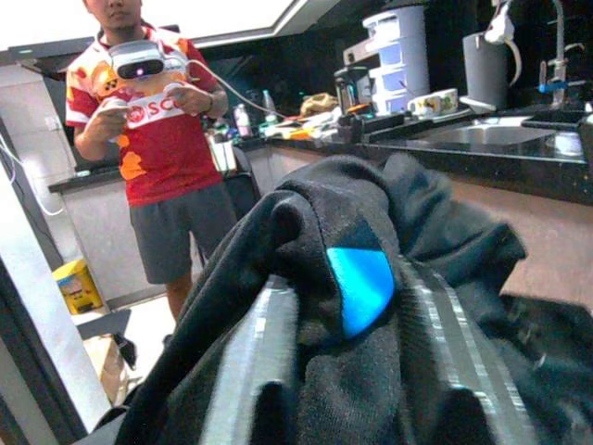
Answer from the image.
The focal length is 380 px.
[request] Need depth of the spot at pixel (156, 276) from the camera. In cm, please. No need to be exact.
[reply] ~123 centimetres
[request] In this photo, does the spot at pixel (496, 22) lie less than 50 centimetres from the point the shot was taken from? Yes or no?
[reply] no
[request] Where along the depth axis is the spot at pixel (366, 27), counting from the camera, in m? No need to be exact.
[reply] ~1.34 metres
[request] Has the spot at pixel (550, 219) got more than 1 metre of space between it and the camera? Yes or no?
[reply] no
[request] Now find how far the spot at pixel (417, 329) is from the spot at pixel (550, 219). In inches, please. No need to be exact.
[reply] ~23 inches
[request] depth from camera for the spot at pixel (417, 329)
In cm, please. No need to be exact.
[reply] ~8 centimetres
